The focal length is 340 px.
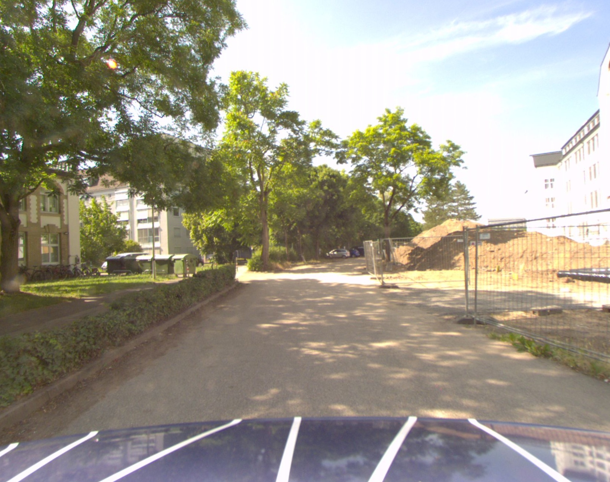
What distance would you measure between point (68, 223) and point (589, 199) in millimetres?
67191

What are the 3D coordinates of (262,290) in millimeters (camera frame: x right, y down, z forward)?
(-1841, 2139, 14623)

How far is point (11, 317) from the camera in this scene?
8330mm

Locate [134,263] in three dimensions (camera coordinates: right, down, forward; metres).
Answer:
(-11.36, 1.52, 22.41)

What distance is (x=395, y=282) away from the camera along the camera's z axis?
52.4 feet

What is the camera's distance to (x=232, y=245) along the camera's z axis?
39135 millimetres

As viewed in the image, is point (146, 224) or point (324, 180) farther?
point (146, 224)

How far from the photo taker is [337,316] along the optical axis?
28.8 ft

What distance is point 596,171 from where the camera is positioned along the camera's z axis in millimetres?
49660

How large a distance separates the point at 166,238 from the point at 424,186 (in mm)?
41480

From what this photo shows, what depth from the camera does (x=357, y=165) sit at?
27067mm

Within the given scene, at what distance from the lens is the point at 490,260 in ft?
64.7

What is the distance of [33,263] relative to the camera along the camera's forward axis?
22.2 metres

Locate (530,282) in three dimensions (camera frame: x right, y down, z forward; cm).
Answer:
(948, 172, 1442)

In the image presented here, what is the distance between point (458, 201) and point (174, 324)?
83.8 m

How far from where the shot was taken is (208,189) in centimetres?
1038

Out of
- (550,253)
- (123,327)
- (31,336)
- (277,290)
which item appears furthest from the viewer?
(550,253)

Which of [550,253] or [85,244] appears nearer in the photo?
[550,253]

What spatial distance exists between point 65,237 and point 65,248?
0.83 metres

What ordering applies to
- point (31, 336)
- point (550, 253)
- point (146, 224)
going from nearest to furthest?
1. point (31, 336)
2. point (550, 253)
3. point (146, 224)

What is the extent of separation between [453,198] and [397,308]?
7715 cm

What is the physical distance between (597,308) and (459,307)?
3.20 m

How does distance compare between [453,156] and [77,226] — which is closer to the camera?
[453,156]
